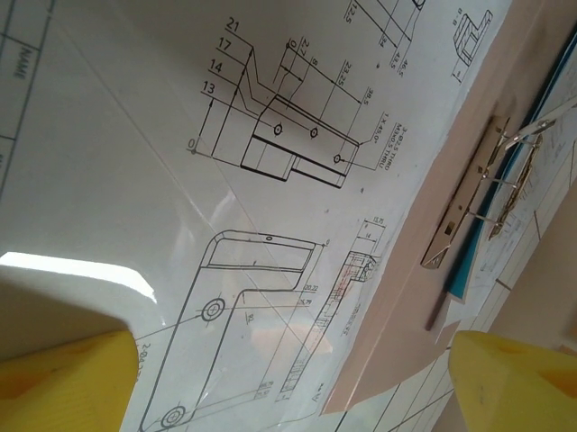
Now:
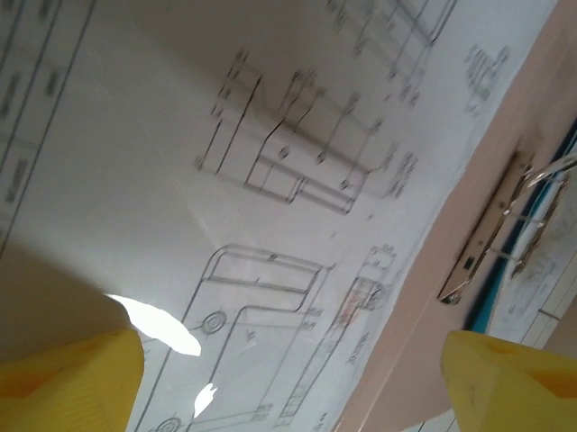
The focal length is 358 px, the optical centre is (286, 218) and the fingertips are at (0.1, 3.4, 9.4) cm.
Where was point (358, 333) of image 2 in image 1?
[351, 305]
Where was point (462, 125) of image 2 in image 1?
[446, 92]
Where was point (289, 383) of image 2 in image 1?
[288, 360]
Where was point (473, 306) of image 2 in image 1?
[451, 267]
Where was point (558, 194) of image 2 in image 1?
[531, 156]
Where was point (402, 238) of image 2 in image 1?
[391, 209]
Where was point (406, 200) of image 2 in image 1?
[394, 171]
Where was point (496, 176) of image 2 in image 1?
[474, 142]
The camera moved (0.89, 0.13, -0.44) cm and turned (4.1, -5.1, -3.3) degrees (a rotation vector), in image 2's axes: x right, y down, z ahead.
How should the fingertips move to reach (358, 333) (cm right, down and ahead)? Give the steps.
In image 1: (351, 305)
Lens distortion: small
Corrected for the turn = (351, 305) rotated by (-4.1, 5.1, 3.3) degrees = (380, 339)
Shift in x = 380 − 358 = 22 px
Pixels from centre = 380 − 286 = 94 px
Depth = (focal length × move right − pixels from centre × move ahead) / shift = (358 × 0.89 − 94 × (-0.44)) / 22 = (318.62 − (-41.36)) / 22 = 359.98 / 22 = 16.4 cm
Right of the camera = (x − centre x) × depth / focal length = (358 − 286) × 16.4 / 358 = 3.3 cm
Down from the camera = (y − centre y) × depth / focal length = (333 − 218) × 16.4 / 358 = 5.3 cm
Offset = (right, down, depth) − fingertips = (3.3, 5.3, 16.4) − (0.1, 3.4, 9.4) = (3.2, 1.9, 7.0) cm
If I closed now, would that point be between the fingertips? no
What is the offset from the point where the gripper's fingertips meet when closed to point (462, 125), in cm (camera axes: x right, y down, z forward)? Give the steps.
In image 1: (446, 92)
Lens distortion: small
Corrected for the turn = (446, 92) rotated by (-4.1, 5.1, 3.3) degrees = (488, 126)
Shift in x = 488 − 462 = 26 px
Pixels from centre = 488 − 286 = 202 px
Depth = (focal length × move right − pixels from centre × move ahead) / shift = (358 × 0.89 − 202 × (-0.44)) / 26 = (318.62 − (-88.88)) / 26 = 407.5 / 26 = 15.7 cm
Right of the camera = (x − centre x) × depth / focal length = (462 − 286) × 15.7 / 358 = 7.7 cm
Down from the camera = (y − centre y) × depth / focal length = (125 − 218) × 15.7 / 358 = -4.1 cm
Offset = (right, down, depth) − fingertips = (7.7, -4.1, 15.7) − (0.1, 3.4, 9.4) = (7.6, -7.5, 6.3) cm
If I closed now, would that point be between the fingertips? no
